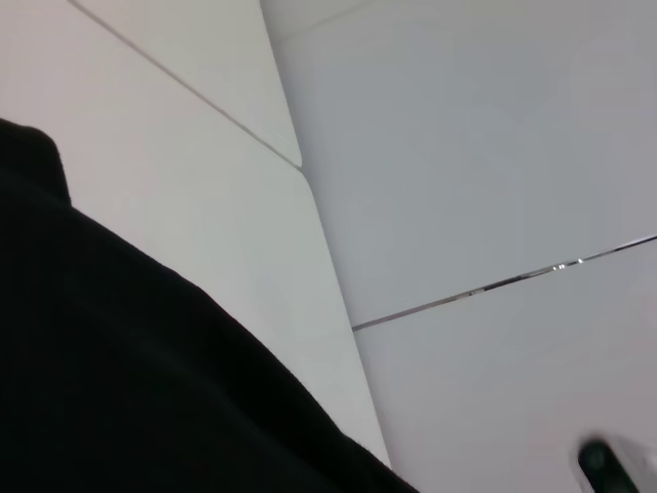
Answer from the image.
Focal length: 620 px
Operator: Distance from camera to pixel (591, 197) minus distance to pixel (175, 229): what is it? In centimetres, please. Just the number.
Robot: 21.6
Operator: I need the depth offset of pixel (649, 312) relative to pixel (123, 118), please. In centimetres, please. Just the number.
Robot: 20.8
Operator: What distance is there between pixel (89, 73) and pixel (522, 232)? In centimetres, please. Just the number.
Robot: 42.4
Operator: Tell me if pixel (89, 73) is nearer to the camera than 20 cm.
Robot: no
Operator: Please tell me the depth of pixel (522, 232) as seen from the camera. In centimetres, please. Just the number.
Robot: 61.0
Operator: How far from the camera would you say pixel (194, 79) is? In centimetres, please. Just the number.
Robot: 48.0
